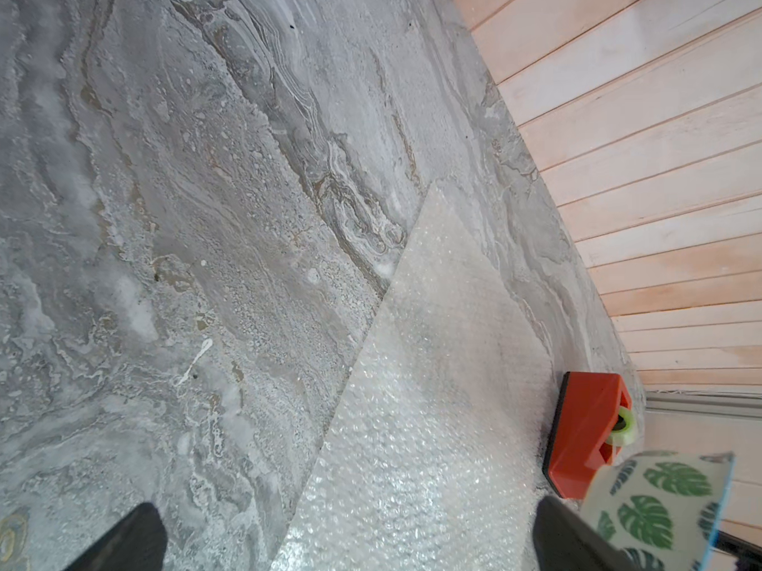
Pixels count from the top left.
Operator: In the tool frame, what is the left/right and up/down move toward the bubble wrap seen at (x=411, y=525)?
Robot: Go 51 mm right and 195 mm down.
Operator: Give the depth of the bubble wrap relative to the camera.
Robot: Looks like 300 mm.
